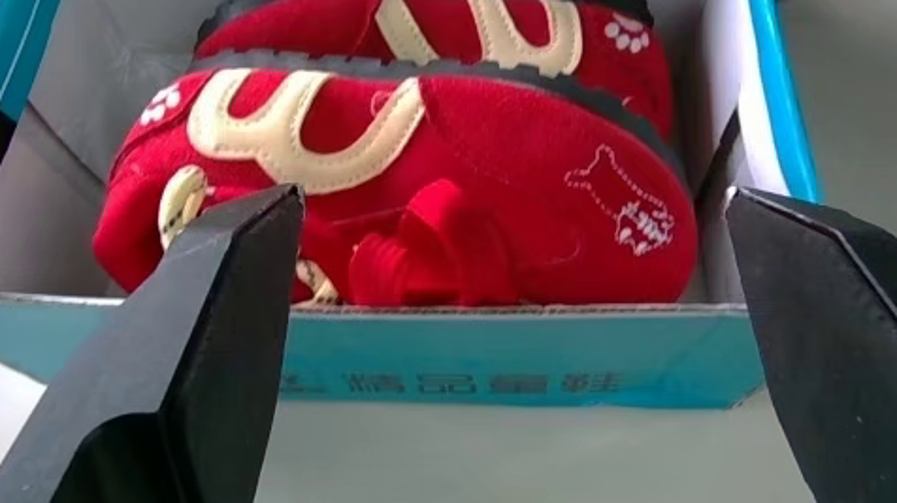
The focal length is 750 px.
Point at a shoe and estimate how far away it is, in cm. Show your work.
Location: (485, 183)
Edge pixels: (112, 174), (688, 194)
Size in pixels = √((688 - 112)² + (194 - 174)²) = 576 px
True size ≈ 14.7 cm
Distance = focal length · true size / size in pixels = 750 · 14.7 / 576 = 19.1 cm
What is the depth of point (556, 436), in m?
0.226
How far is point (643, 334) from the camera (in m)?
0.171
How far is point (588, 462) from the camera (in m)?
0.222
